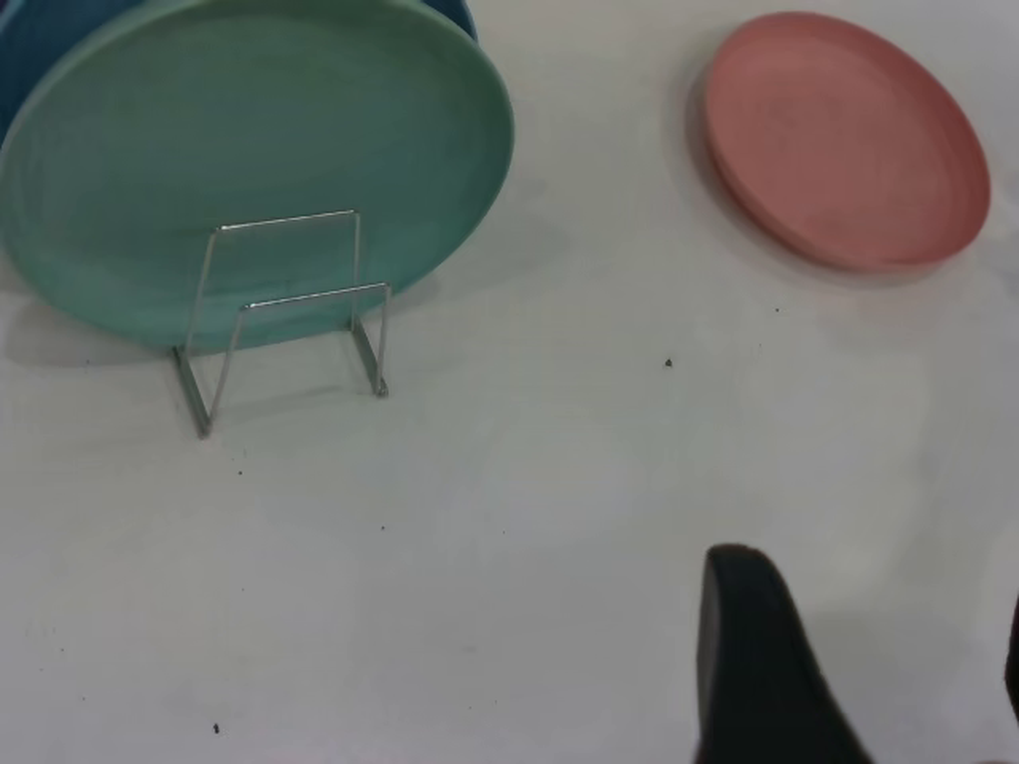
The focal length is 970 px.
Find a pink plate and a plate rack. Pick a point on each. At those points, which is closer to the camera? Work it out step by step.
Pink plate: at (846, 134), depth ≈ 63.3 cm
Plate rack: at (309, 298), depth ≈ 45.4 cm
Comparison: 45.4 < 63.3
Closer: plate rack
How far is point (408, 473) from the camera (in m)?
0.457
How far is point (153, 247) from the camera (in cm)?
40.5
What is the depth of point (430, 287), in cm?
50.5
